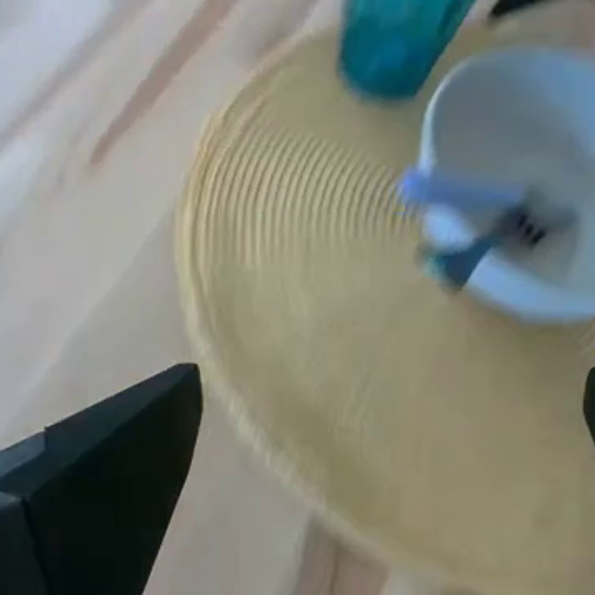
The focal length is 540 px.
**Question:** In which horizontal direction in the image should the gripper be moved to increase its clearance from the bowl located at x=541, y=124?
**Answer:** Left

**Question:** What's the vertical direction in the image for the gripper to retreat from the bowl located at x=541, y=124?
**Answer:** Down

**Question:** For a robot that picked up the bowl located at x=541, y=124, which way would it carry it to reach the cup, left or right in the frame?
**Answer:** Left

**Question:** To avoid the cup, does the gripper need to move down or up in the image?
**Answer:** Down

